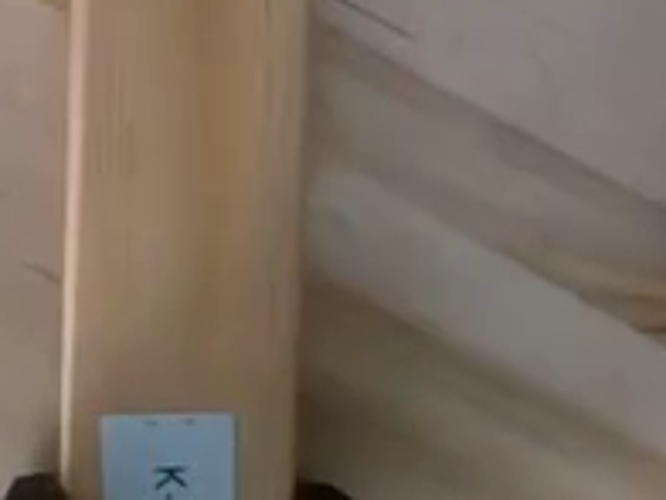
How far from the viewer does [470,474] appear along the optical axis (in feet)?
0.30

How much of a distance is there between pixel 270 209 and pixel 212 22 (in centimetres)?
1.5

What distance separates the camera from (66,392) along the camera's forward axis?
8.5cm

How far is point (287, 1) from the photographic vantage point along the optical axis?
8.5cm

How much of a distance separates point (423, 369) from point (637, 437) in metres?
0.02

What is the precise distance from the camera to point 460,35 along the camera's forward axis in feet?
0.28

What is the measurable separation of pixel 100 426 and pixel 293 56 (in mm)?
33

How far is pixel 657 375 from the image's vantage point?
94 millimetres

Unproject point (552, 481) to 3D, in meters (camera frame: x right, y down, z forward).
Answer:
(0.017, 0.019, 0.094)

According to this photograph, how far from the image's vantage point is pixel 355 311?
0.291ft

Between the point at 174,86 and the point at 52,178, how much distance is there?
0.038 ft

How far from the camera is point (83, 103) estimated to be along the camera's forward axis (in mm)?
83

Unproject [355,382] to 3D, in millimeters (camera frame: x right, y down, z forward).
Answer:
(1, 11, 90)

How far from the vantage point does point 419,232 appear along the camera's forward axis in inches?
3.48

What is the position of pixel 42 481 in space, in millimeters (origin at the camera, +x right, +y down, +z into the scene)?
(-23, 19, 86)

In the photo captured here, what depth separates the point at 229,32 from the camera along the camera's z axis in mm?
85

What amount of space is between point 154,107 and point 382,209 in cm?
1.9
